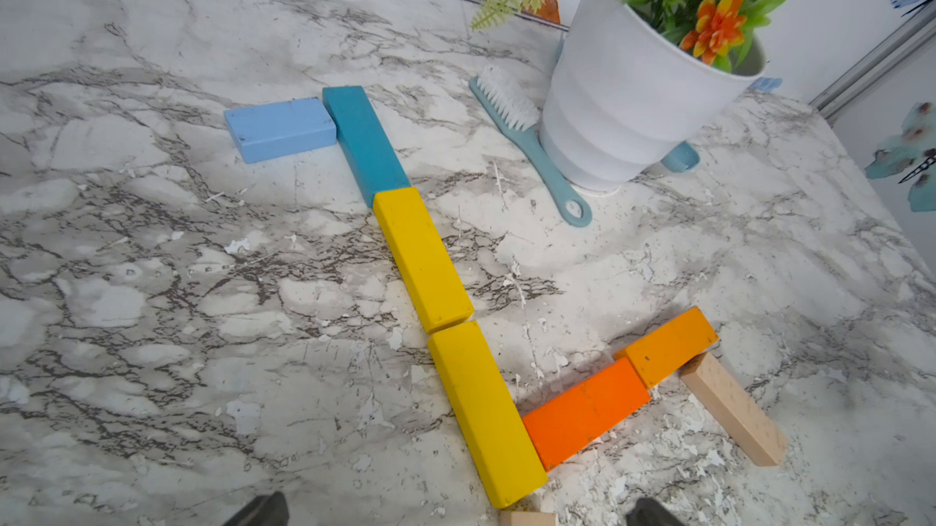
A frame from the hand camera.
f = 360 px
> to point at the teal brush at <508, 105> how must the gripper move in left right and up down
0.049 metres to the right / 0.092 metres up
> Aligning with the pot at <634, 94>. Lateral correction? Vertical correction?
0.115 metres to the right / 0.097 metres up
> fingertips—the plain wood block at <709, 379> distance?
0.234 metres
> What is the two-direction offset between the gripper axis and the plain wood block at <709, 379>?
0.177 metres to the right / 0.066 metres down
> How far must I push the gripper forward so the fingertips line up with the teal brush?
0.283 metres
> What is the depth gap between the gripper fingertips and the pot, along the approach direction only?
0.197 metres
